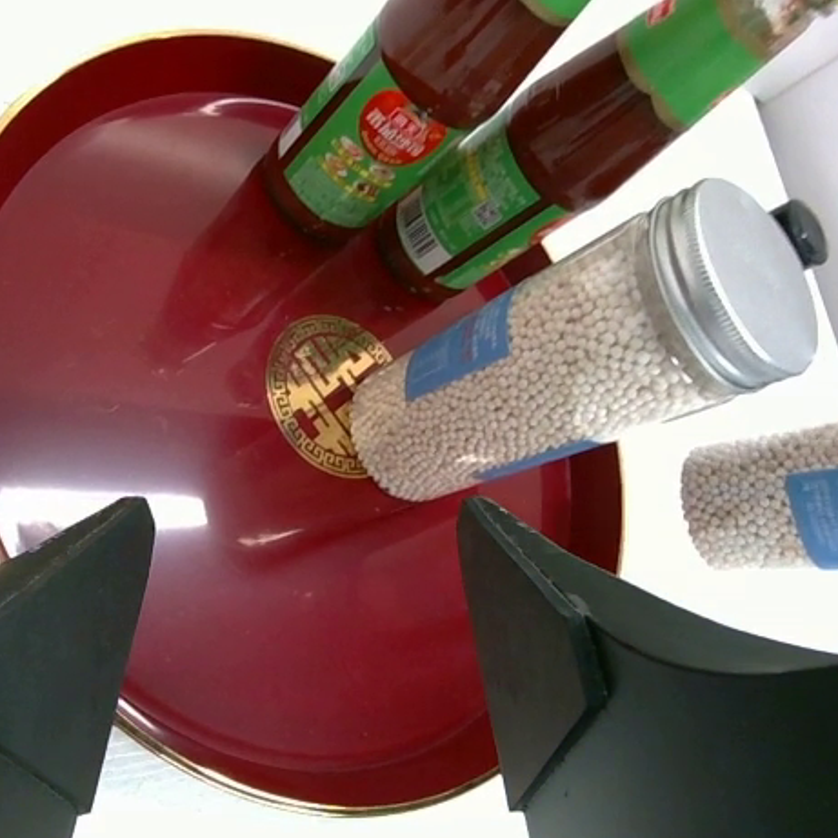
Is the red tray near (304, 675) beyond where the jaws end up after a 23 mm advance along their pointing direction?
(A) Yes
(B) No
-> B
Is the green-labelled sauce bottle near (606, 111) beyond where the jaws end up after a 90 mm advance along their pointing direction?
(A) No
(B) Yes
-> B
Should the end effector go left or right so it's aligned with the green-labelled sauce bottle near (606, 111)?
(A) right
(B) left
-> A
